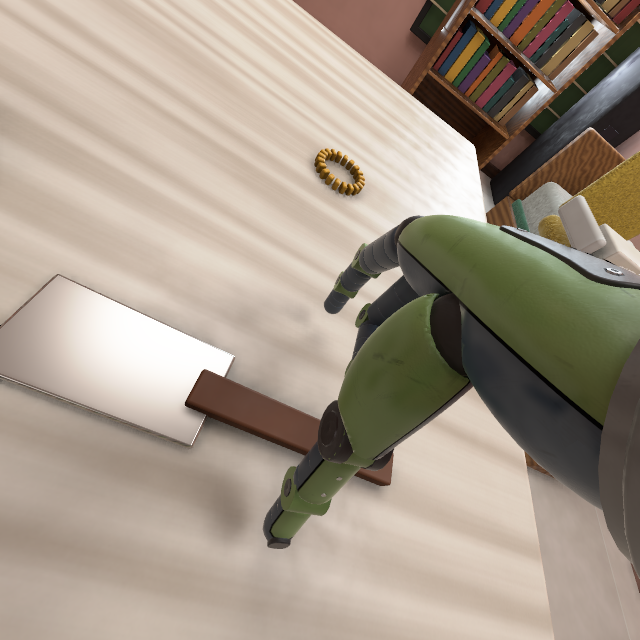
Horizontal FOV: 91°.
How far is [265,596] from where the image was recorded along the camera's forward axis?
0.16 metres

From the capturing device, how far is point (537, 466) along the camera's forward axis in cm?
142.0

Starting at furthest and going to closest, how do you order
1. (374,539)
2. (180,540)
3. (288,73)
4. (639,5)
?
1. (639,5)
2. (288,73)
3. (374,539)
4. (180,540)

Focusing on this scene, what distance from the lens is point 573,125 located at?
2348mm

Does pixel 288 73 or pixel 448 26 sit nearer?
pixel 288 73

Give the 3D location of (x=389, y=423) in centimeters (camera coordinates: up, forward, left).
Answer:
(-3.0, 9.0, -2.0)

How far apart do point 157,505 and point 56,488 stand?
43 millimetres

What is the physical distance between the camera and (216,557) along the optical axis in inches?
6.08

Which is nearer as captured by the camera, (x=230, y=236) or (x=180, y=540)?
(x=180, y=540)

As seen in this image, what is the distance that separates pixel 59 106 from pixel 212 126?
11.6 centimetres

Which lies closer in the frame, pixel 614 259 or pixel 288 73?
pixel 288 73

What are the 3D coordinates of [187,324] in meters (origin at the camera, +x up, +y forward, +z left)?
(-0.003, 0.200, 0.085)

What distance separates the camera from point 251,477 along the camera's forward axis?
178 mm

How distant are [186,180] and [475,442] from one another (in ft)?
1.08

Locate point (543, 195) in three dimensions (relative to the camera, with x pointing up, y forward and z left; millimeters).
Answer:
(862, 2159, -1547)

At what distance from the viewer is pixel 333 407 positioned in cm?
11.4

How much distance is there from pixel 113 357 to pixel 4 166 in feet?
0.47

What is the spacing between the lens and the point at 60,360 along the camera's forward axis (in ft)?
0.52

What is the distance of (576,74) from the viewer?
6.430 ft

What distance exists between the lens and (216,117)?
1.009 feet

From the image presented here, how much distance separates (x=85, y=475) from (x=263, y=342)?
117 mm

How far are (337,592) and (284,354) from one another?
140 millimetres

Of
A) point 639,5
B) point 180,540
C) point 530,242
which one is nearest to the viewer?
point 530,242
